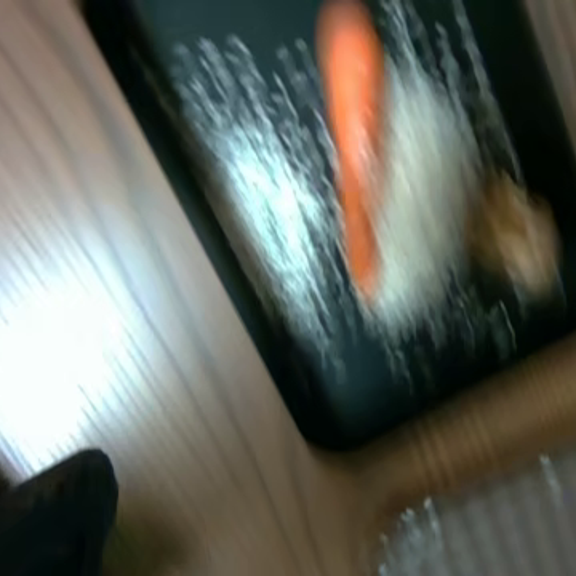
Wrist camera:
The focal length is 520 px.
1. What planar nudge makes the fingers point straight at the carrot? Answer in a sentence.
The planar move that aligns the end effector with the carrot is 6 millimeters to the left and 67 millimeters up.
2. In the left-right direction, how far is the black tray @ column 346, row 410 from the fingers? Answer in a sentence.
The sideways correction needed to align the end effector with the black tray is 9 millimeters to the left.
3. What is the forward (approach-axis) distance from the jaw tips to the black tray? Answer in a sentence.
Moving straight along its axis, the tool tip reaches the level of the black tray after 170 millimeters.
4. How far is it, along the gripper's heading, from the fingertips to the carrot? Answer in a sentence.
Moving straight along its axis, the tool tip reaches the level of the carrot after 204 millimeters.
